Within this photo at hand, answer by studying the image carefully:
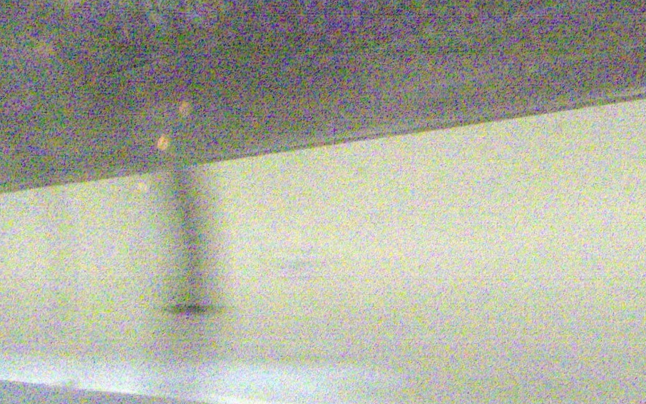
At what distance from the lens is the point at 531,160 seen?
261 inches

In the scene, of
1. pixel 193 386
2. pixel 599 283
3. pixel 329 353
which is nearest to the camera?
pixel 599 283

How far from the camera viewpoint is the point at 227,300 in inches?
367

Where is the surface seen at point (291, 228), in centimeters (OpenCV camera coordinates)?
(-36, 31, 865)

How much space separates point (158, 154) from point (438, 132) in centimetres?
419

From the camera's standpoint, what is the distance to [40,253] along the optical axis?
1219cm

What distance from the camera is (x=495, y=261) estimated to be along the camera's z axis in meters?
6.92

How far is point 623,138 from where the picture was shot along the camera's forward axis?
6038 millimetres

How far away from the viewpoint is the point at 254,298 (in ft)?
29.6

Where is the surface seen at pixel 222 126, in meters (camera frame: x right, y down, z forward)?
(-1.20, -0.87, 9.03)

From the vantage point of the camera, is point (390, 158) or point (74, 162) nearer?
point (390, 158)

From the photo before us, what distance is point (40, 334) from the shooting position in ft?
39.0

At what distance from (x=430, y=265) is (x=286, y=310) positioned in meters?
2.09

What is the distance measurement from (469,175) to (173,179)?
4.33m

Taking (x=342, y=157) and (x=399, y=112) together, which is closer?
(x=399, y=112)

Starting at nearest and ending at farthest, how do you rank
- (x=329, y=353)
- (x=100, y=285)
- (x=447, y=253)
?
(x=447, y=253), (x=329, y=353), (x=100, y=285)

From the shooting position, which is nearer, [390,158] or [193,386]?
[390,158]

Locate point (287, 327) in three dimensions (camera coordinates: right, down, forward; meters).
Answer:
(-0.42, 1.46, 8.56)

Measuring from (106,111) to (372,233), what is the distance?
440 centimetres

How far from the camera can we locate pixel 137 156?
402 inches

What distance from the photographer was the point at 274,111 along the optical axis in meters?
8.46

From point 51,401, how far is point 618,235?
290 inches

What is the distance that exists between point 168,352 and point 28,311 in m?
3.71
